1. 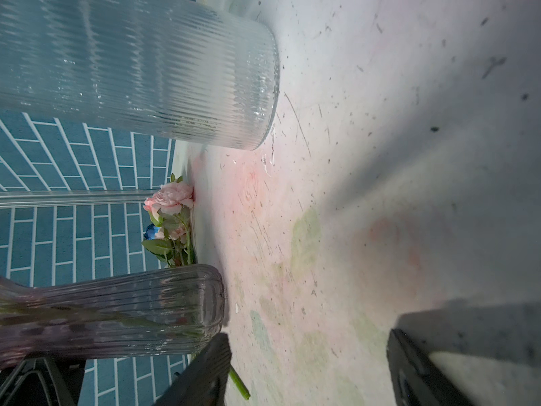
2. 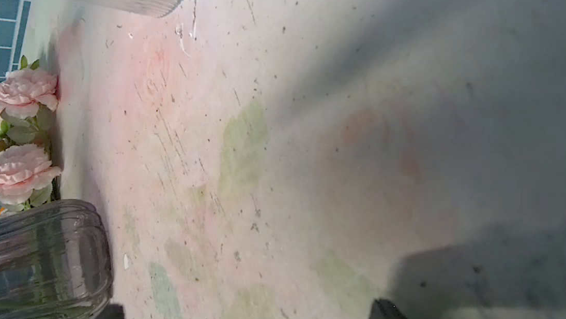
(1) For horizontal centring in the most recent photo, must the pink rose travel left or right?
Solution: right
